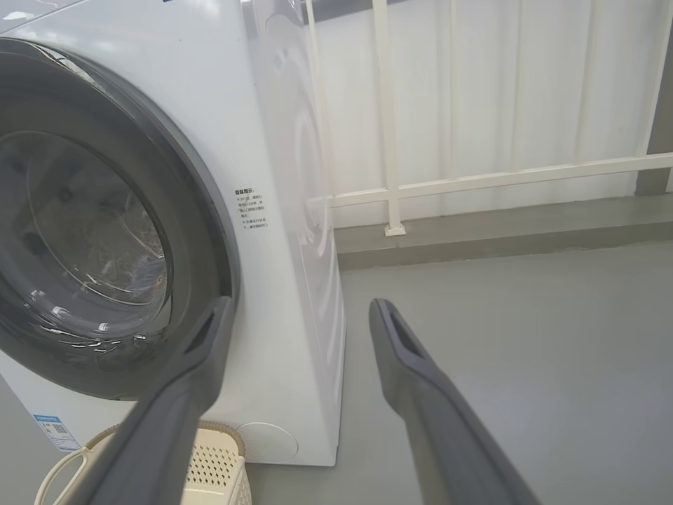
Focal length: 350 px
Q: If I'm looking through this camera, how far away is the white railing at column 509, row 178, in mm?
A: The range from the camera to the white railing at column 509, row 178 is 1279 millimeters.
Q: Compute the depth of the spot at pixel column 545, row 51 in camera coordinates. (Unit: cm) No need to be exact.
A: The spot at pixel column 545, row 51 has a depth from the camera of 117 centimeters.
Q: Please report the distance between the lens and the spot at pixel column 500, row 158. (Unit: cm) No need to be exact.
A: The spot at pixel column 500, row 158 lies at roughly 130 centimeters from the camera.
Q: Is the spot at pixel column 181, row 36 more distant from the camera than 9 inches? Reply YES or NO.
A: YES
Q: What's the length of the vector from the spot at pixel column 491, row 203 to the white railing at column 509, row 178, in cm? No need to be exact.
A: From the spot at pixel column 491, row 203 to the white railing at column 509, row 178 it is 17 centimeters.
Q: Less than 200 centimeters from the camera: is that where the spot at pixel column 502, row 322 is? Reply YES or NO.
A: YES
